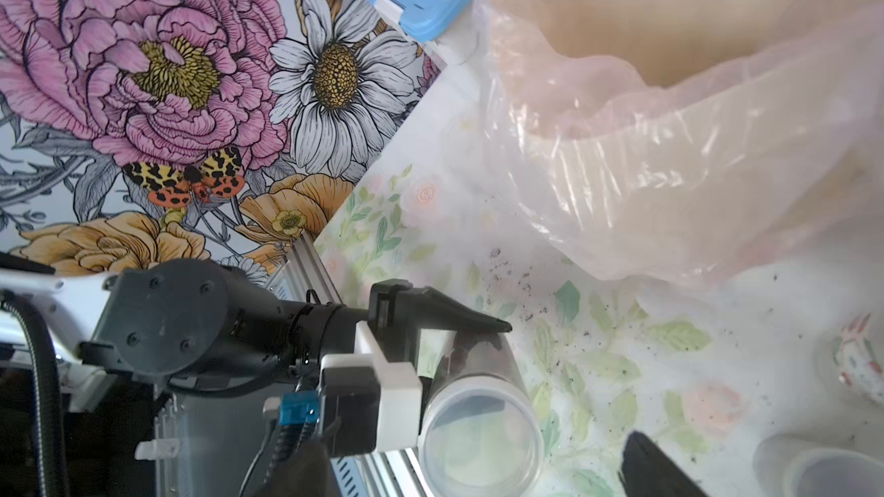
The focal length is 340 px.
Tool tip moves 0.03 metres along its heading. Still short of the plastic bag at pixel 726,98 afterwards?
Yes

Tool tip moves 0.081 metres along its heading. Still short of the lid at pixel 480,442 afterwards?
No

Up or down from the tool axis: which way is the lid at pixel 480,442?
down

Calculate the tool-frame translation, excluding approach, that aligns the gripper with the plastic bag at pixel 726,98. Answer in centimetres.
9.6 right and 8.0 up

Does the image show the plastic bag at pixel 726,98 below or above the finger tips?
Above

